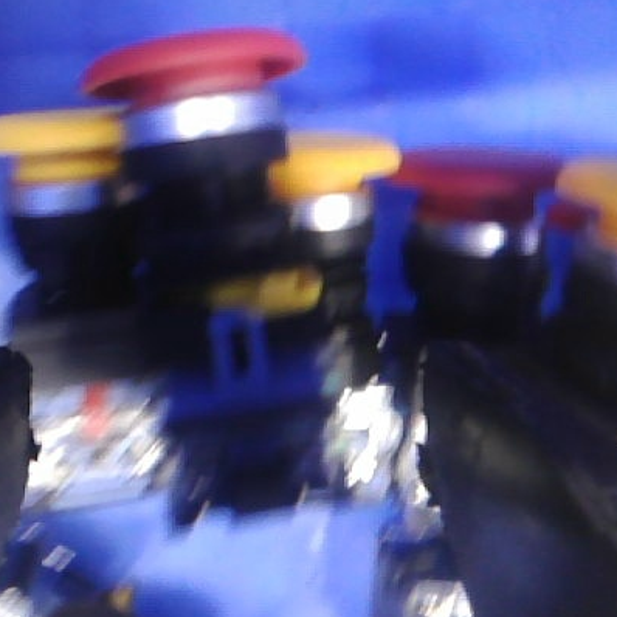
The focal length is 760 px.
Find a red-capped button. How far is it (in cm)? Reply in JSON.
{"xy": [213, 61], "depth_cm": 11.6}
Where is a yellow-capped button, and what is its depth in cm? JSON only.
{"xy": [327, 162], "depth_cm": 14.6}
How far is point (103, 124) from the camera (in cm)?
13.8
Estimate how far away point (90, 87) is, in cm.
12.3
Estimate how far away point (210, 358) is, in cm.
11.7
